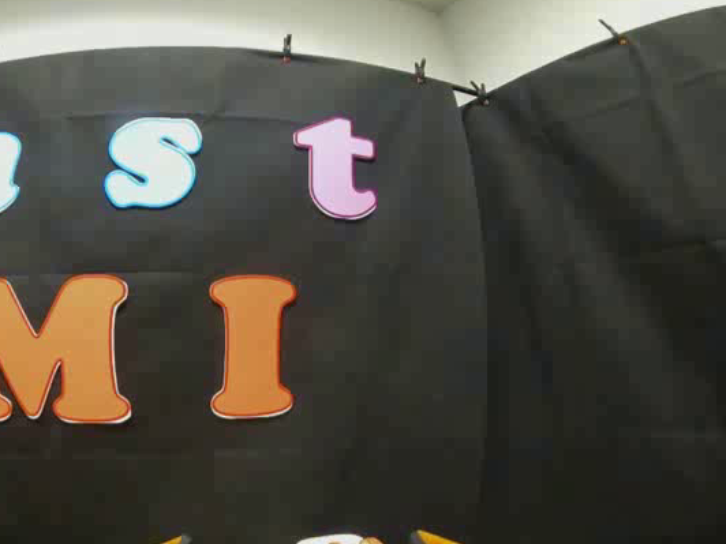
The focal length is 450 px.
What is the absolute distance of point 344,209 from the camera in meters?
0.90

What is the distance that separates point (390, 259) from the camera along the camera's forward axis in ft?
3.04

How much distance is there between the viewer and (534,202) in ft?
2.89

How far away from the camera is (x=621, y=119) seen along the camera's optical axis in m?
0.71

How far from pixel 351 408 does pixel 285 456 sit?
17.3cm

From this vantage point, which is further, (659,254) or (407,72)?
(407,72)

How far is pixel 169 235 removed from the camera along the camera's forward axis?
2.471 feet

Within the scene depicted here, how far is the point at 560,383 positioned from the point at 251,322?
1.972 ft

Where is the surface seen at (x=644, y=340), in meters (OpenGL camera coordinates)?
(0.485, -0.101, -0.620)

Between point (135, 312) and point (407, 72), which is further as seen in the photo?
point (407, 72)

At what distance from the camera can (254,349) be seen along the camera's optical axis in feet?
2.56

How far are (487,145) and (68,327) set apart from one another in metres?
1.03

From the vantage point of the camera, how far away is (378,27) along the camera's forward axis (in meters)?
1.28

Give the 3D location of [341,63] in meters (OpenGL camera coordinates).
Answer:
(-0.029, 0.608, -0.990)

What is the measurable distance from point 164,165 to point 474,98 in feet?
2.81

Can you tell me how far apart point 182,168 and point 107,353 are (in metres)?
0.43

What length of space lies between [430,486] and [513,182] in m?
0.78

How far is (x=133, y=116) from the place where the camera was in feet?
2.49

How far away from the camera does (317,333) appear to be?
2.746 feet

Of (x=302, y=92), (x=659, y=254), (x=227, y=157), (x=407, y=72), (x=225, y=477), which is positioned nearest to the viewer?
(x=659, y=254)

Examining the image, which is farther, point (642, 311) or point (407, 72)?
point (407, 72)

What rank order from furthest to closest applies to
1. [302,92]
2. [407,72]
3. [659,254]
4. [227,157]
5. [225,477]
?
[407,72] → [302,92] → [227,157] → [225,477] → [659,254]

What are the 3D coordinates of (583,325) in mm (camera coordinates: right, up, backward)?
(412, -91, -730)
